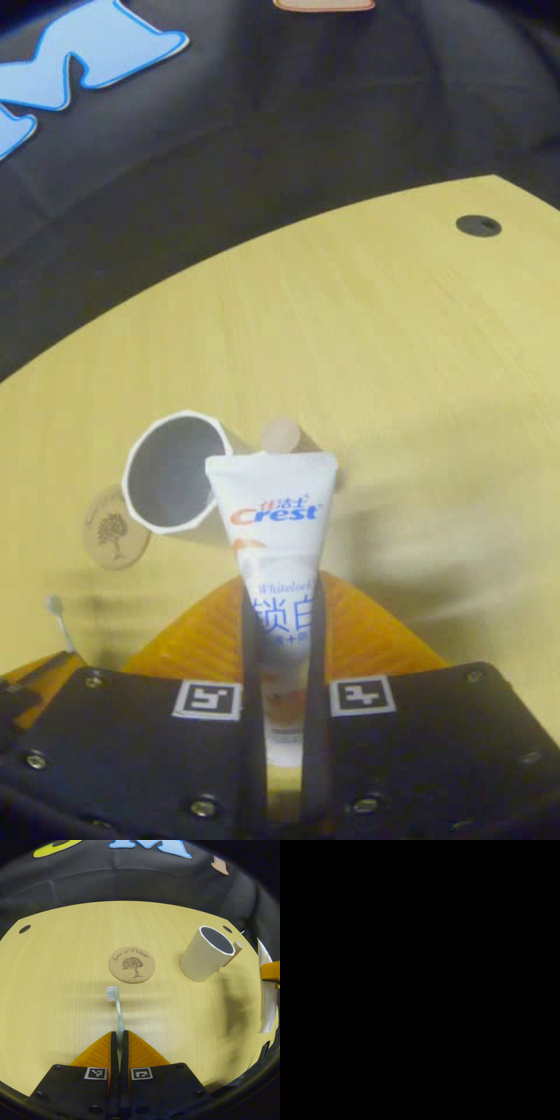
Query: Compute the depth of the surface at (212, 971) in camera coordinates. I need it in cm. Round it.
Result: Approx. 20 cm
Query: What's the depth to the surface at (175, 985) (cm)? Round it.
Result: Approx. 23 cm
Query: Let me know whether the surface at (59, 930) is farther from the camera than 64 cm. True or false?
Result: False
